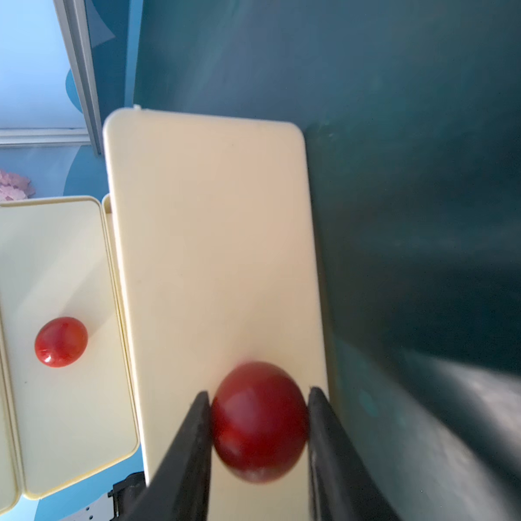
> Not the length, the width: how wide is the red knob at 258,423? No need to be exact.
1 in.
